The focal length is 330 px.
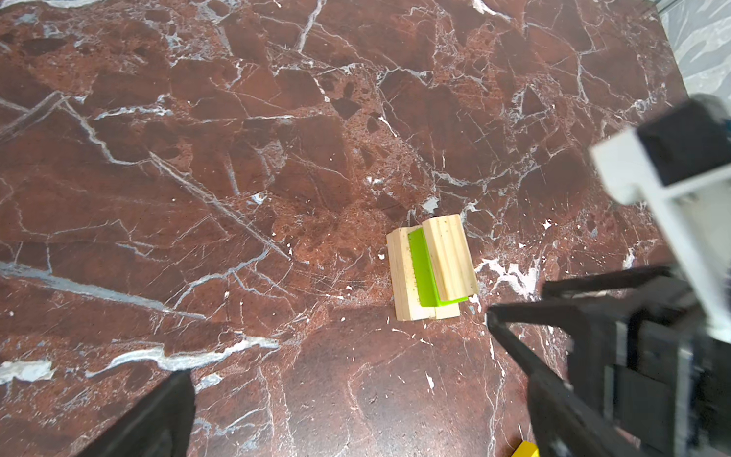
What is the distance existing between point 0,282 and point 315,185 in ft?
0.754

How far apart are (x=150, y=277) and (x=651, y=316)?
1.010ft

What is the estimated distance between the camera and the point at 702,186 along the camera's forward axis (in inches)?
5.28

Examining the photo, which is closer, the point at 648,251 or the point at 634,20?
the point at 648,251

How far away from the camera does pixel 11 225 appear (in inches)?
9.08

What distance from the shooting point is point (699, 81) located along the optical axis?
60.4 centimetres

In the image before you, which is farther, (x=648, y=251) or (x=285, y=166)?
(x=648, y=251)

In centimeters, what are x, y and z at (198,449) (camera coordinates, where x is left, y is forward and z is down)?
(11.9, 24.4, 14.6)

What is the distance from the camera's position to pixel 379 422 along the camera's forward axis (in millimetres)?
289

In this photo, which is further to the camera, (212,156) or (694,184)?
(212,156)

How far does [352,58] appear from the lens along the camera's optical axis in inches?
13.89

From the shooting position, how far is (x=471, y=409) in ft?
1.048

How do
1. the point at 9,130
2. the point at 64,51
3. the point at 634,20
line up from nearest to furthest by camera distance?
the point at 9,130 < the point at 64,51 < the point at 634,20

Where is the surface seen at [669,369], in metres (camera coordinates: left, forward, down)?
(-0.115, 0.130, 0.050)

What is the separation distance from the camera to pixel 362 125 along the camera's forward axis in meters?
0.341

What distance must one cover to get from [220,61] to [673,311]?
14.27 inches

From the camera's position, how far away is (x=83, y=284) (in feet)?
0.784

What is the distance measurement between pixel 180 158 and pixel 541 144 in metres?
0.416

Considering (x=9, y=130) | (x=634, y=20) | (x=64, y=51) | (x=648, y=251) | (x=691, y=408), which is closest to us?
(x=691, y=408)

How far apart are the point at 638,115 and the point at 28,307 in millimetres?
750

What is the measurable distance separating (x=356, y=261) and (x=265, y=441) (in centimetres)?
14.7

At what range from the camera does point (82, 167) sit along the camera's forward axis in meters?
0.251

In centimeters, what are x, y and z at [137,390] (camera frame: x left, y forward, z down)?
(16.1, 23.9, 10.6)
